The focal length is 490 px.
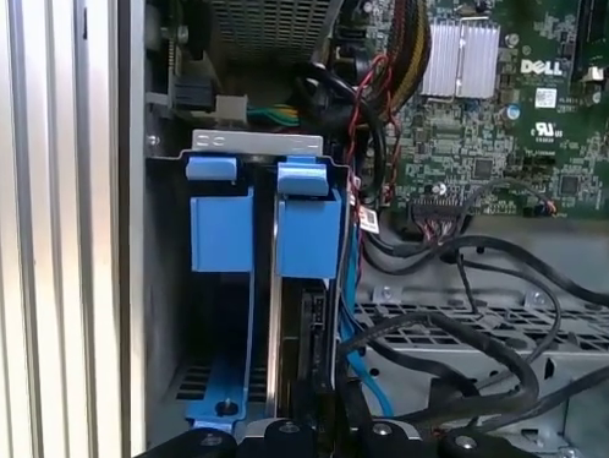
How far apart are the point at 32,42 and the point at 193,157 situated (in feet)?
0.696

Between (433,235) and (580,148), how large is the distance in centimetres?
11.1

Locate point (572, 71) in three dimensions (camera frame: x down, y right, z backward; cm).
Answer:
(-9.7, 16.7, -30.9)

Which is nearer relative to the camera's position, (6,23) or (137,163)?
(137,163)

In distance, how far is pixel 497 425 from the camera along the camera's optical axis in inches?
9.19

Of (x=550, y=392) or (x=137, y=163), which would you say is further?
(x=550, y=392)

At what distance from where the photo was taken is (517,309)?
12.72 inches

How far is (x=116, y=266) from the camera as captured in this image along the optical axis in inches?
12.59

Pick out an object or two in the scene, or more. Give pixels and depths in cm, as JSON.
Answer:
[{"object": "disk", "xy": [308, 225], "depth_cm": 16.5}]

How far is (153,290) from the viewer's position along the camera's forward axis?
17.9 cm

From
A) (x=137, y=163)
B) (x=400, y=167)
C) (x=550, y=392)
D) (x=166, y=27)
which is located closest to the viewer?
(x=137, y=163)

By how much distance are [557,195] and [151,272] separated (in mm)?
268

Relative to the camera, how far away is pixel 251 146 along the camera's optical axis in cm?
16.3

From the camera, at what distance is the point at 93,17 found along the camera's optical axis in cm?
30.4

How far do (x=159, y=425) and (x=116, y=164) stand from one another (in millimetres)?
184

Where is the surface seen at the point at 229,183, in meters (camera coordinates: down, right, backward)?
(-0.016, -0.027, -0.171)

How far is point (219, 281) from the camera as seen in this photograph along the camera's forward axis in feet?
1.031

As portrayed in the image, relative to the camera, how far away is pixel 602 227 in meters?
0.336
